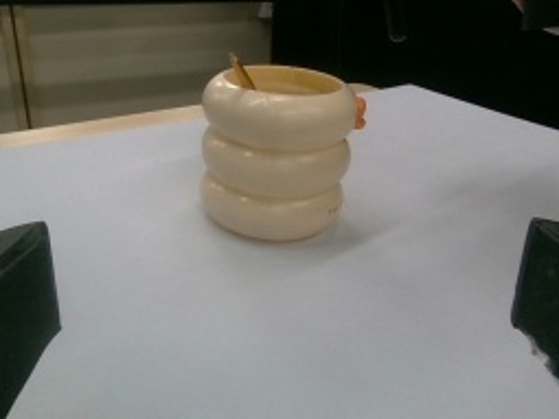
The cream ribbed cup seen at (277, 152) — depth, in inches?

11.4 in

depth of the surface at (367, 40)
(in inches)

57.9 in

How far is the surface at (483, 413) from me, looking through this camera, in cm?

21.9 cm

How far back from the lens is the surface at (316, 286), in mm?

286 mm

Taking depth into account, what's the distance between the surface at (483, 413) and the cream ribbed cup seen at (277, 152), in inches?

6.7 in

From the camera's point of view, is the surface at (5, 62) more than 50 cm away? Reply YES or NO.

YES

